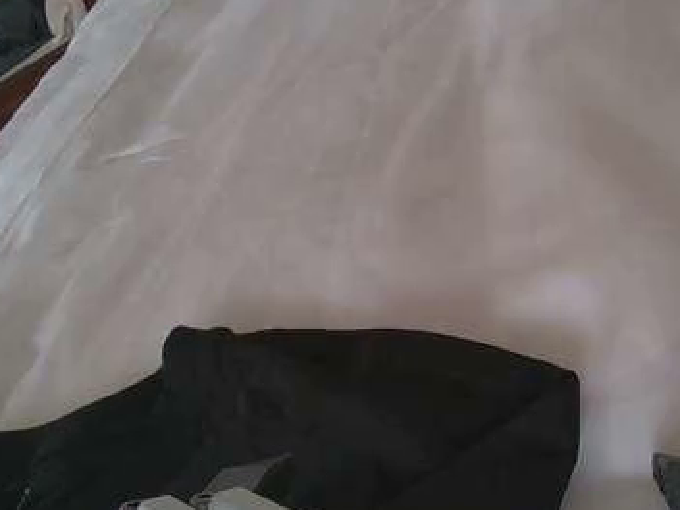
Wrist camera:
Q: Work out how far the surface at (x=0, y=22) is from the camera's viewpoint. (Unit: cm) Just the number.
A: 304.9
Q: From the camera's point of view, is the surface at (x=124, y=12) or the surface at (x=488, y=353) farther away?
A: surface at (x=124, y=12)
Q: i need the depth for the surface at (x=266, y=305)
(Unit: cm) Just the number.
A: 34.6
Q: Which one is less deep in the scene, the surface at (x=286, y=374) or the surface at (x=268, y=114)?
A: surface at (x=286, y=374)
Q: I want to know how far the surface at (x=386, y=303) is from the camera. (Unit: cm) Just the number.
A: 30.2
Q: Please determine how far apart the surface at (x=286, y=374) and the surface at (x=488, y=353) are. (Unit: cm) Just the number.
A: 7.9
